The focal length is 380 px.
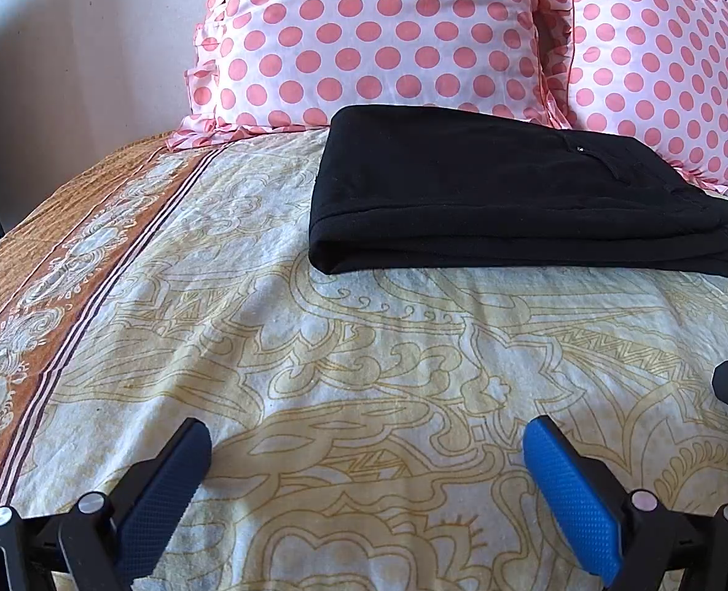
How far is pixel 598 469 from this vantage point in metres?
0.073

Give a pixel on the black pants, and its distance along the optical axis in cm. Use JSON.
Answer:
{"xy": [518, 195], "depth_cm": 20.6}

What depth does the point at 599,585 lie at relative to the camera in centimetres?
6.7

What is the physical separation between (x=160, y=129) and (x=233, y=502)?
2.105 feet

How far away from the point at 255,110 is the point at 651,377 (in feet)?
1.500

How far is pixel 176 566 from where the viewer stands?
7.6 cm

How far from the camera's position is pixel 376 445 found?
0.363ft

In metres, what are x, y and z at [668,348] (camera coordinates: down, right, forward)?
(0.022, 0.146, 0.136)

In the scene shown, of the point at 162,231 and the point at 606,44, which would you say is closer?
the point at 162,231

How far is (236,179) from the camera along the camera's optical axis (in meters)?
0.289

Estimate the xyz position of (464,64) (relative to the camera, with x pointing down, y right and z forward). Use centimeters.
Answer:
(-27.0, 11.5, 36.7)

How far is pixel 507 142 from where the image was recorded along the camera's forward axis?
27.4 cm

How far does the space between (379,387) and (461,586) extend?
72mm

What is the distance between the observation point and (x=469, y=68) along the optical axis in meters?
0.369

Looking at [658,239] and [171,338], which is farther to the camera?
[658,239]

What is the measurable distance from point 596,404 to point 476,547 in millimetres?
73

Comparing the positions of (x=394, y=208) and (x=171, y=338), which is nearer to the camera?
(x=171, y=338)

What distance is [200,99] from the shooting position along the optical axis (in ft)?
1.476
